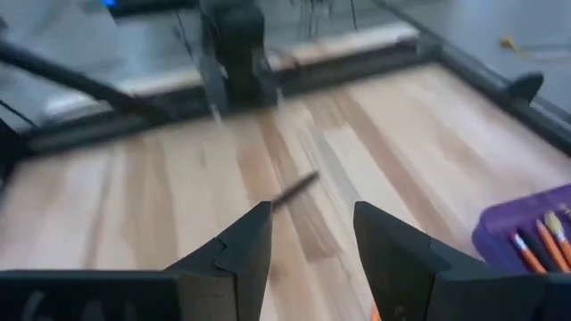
remaining stroke from fingertips to the orange pencil located at (554, 251):
14 centimeters
hand lateral shift for the orange pencil located at (554, 251):
25 centimeters right
Image-frame vertical shift to point the jaws at the orange pencil located at (554, 251):
down
